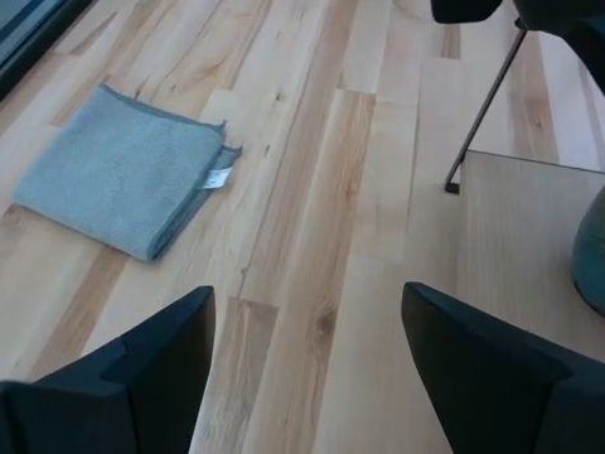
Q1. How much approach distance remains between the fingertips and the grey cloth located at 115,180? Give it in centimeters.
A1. Estimated 26.4 cm.

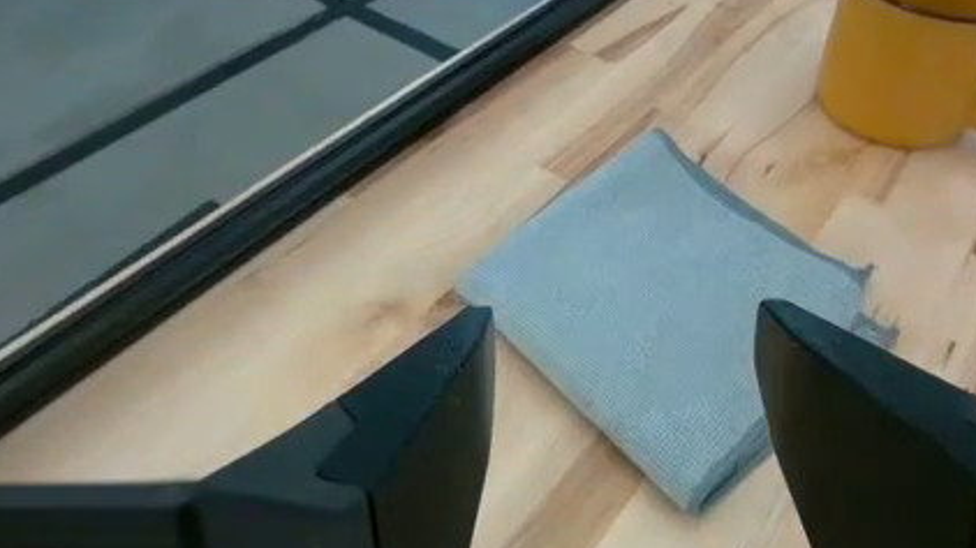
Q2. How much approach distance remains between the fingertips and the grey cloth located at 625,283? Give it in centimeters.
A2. Estimated 23.3 cm.

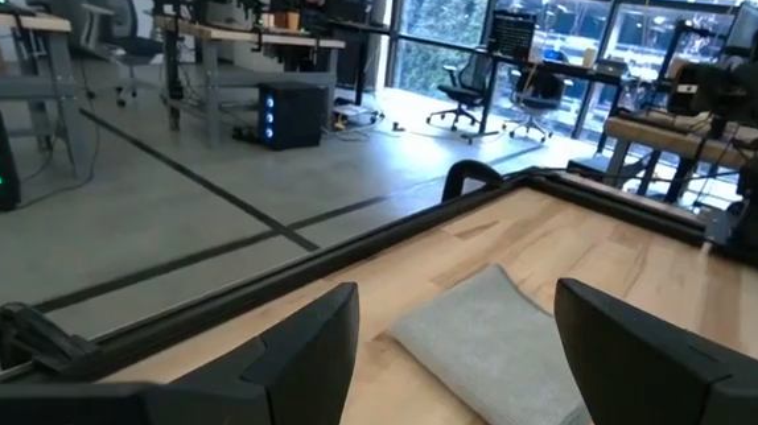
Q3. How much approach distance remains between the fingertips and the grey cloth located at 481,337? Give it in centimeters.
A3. Estimated 21.2 cm.

